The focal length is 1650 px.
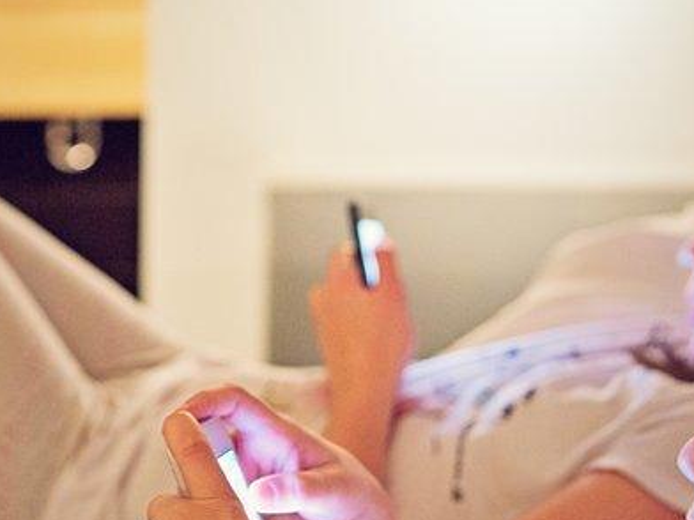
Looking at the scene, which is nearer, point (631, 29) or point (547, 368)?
point (547, 368)

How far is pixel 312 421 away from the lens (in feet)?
5.56

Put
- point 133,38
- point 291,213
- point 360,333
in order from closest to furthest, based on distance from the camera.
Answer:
1. point 360,333
2. point 291,213
3. point 133,38

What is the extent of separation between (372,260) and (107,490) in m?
0.36

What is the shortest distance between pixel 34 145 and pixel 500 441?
325 cm

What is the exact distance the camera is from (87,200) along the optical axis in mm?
4620

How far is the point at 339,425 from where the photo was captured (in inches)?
63.0

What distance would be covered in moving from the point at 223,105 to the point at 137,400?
2063 millimetres

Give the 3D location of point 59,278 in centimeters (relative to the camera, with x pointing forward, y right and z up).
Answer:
(189, -33, -2)

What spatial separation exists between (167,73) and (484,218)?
0.86 metres

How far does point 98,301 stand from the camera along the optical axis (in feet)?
6.28

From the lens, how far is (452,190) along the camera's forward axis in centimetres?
336

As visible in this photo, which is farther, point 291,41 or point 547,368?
point 291,41

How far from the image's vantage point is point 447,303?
3.36 metres

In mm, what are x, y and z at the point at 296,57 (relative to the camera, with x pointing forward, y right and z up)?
(3690, -113, 452)

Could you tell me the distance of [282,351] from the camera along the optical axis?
339 cm

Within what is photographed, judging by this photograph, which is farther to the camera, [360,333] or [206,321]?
[206,321]

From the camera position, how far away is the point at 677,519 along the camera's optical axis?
4.28 ft

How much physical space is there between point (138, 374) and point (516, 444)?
1.76 feet

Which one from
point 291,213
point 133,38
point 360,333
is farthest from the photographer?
point 133,38

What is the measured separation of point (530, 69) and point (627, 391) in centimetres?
219

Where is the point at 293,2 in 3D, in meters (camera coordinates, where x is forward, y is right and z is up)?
(3.69, -0.12, 0.57)

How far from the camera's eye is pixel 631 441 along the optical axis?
1.37 m
